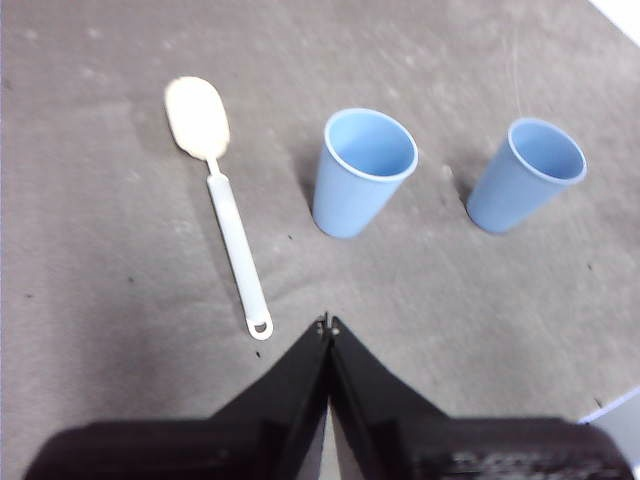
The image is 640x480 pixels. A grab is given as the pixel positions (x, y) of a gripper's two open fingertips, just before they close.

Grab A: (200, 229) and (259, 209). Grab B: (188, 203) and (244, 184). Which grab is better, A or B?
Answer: B

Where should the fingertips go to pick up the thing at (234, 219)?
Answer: [[184, 179], [241, 170]]

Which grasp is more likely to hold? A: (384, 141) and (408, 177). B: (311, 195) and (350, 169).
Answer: B

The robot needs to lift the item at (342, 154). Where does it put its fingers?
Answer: [[317, 143], [408, 185]]

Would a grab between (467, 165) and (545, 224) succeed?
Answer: No

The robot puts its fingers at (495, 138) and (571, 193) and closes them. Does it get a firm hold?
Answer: Yes

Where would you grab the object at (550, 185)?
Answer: [[495, 138], [570, 194]]

